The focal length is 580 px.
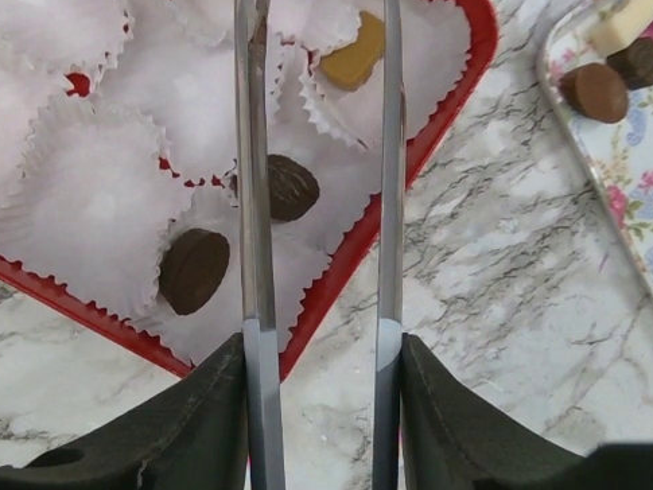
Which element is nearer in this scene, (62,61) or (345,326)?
(62,61)

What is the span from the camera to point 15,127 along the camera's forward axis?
227 mm

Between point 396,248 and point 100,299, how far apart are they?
138 millimetres

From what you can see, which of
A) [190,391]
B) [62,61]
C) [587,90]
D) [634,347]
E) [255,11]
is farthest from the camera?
[634,347]

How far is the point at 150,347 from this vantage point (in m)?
0.219

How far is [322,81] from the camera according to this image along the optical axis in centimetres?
25.6

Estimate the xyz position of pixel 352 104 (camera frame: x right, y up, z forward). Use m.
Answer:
(0.012, 0.063, 0.265)

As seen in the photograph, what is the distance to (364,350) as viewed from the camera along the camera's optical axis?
11.25 inches

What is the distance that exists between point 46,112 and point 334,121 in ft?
0.363

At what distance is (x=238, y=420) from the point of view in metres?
0.113

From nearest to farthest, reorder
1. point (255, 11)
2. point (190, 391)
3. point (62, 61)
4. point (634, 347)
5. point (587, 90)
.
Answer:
point (190, 391) < point (255, 11) < point (62, 61) < point (587, 90) < point (634, 347)

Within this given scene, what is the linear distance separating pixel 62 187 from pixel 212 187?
5.7 cm

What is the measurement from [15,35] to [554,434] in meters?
0.319

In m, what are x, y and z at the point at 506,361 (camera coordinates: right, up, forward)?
(0.097, -0.063, 0.307)

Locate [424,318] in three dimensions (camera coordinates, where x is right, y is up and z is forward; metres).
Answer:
(0.050, -0.037, 0.292)

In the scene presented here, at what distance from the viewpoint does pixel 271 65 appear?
23.7 centimetres

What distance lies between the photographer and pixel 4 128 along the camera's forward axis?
226 millimetres

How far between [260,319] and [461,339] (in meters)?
0.193

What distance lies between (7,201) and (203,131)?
2.98 inches

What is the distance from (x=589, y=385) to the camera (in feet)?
1.059

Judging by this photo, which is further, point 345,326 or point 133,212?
point 345,326

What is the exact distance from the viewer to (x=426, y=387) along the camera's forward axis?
0.102 metres

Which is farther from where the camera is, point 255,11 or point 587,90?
point 587,90
